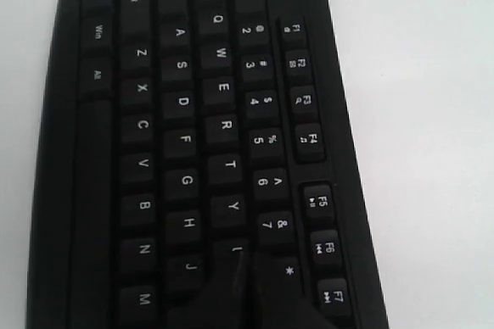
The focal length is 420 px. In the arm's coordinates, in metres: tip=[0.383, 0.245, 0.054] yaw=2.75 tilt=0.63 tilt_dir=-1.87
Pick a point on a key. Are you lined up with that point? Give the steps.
Key: at (137, 252)
Where the gripper would land if lowered straight down: (251, 303)
Offset right in the picture ≈ -0.046 m
Offset up in the picture ≈ 0.019 m
Picture right, in the arm's axes = (cos(yaw), sin(yaw)) = (cos(2.75), sin(2.75)) = (-0.924, 0.382)
Picture up, in the arm's axes = (-sin(yaw), cos(yaw)) = (-0.382, -0.924)
Move = offset right * picture right + offset up * picture up = -0.046 * (-0.924, 0.382) + 0.019 * (-0.382, -0.924) = (0.035, -0.035) m
Target = tip + move = (0.383, 0.245) + (0.035, -0.035) = (0.418, 0.210) m
Distance to move = sqrt(0.035^2 + (-0.035)^2) = 0.049 m
Lined up (within 0.02 m)? 0.049 >= 0.02, so no
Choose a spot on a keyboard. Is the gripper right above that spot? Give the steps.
Keyboard: at (195, 148)
Where the gripper would land if lowered straight down: (251, 303)
Offset right in the picture ≈ -0.024 m
Offset up in the picture ≈ 0.065 m
Picture right, in the arm's axes = (cos(yaw), sin(yaw)) = (cos(2.75), sin(2.75)) = (-0.924, 0.382)
Picture up, in the arm's axes = (-sin(yaw), cos(yaw)) = (-0.382, -0.924)
Move = offset right * picture right + offset up * picture up = -0.024 * (-0.924, 0.382) + 0.065 * (-0.382, -0.924) = (-0.003, -0.069) m
Target = tip + move = (0.383, 0.245) + (-0.003, -0.069) = (0.380, 0.176) m
Distance to move = sqrt((-0.003)^2 + (-0.069)^2) = 0.069 m
Lined up (within 0.02 m)? 0.069 >= 0.02, so no
